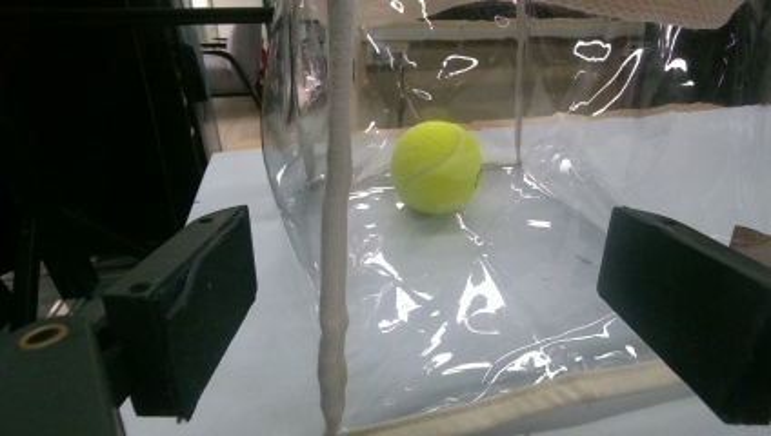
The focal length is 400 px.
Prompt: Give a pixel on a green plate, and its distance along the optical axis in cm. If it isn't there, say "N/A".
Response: N/A

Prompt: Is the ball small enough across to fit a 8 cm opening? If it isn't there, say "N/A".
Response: yes

